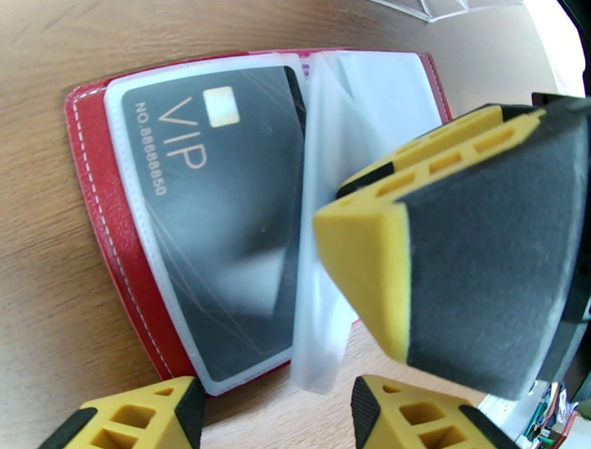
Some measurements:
Operator: Relative move from jaws to the open red card holder at (92, 199)?
Robot: 2.1 inches left, then 2.4 inches up, then 0.3 inches forward
Operator: fingertips—the black card at (221, 244) distance?
Robot: 1.9 inches
